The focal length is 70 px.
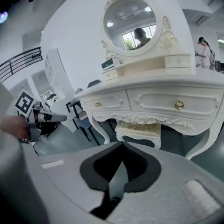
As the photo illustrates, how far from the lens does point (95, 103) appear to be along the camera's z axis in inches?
16.28

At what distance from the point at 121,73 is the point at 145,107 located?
41.5 cm

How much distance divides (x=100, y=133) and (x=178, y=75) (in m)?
0.81

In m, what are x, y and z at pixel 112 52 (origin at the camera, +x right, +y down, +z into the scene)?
(-0.010, -0.549, 0.496)

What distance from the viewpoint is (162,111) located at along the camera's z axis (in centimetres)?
21.3

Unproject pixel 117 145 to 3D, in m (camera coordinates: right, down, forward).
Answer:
(0.006, 0.050, 0.094)

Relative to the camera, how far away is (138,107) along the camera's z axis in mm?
279

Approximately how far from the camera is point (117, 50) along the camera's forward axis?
0.46 metres

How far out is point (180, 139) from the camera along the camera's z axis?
1.651 feet

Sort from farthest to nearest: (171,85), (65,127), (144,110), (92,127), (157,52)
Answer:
(65,127), (92,127), (157,52), (144,110), (171,85)

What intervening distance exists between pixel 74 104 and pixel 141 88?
1.07m

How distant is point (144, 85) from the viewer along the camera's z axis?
196 millimetres

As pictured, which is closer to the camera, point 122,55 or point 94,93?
point 94,93

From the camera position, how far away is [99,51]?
1.872ft

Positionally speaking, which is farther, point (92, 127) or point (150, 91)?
point (92, 127)

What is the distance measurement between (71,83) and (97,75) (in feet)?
2.84

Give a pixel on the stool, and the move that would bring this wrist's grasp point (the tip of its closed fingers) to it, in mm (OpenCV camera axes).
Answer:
(138, 129), offset (172, 76, 326)

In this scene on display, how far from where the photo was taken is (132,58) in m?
0.44
